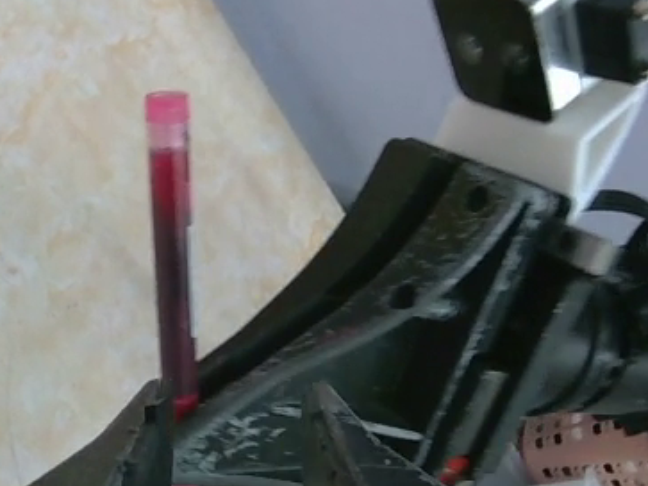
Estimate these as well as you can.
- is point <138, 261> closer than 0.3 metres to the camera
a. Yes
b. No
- b
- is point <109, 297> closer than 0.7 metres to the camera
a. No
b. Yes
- b
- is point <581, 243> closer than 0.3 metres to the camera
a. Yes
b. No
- a
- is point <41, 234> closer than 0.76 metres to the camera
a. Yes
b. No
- a
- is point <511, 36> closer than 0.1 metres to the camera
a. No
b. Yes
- a
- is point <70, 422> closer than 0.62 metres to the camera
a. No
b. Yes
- b
